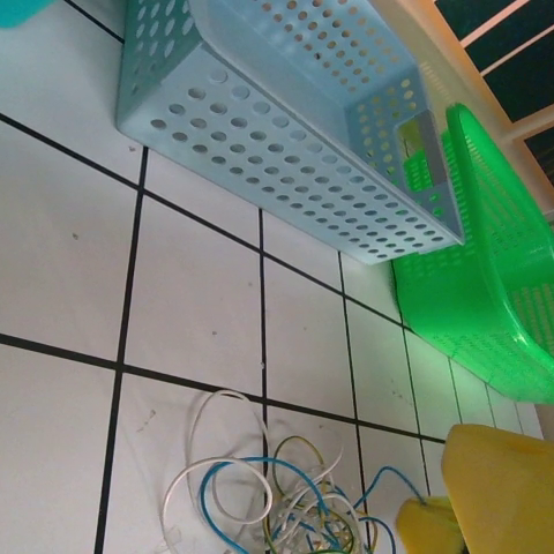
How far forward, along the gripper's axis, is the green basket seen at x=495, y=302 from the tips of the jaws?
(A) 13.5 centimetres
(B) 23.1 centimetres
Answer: B
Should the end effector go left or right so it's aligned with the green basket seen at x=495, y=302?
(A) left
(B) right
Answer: B
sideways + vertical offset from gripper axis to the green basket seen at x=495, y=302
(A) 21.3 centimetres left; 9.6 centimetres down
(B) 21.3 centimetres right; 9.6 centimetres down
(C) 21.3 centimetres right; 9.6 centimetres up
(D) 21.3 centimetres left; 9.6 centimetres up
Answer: B
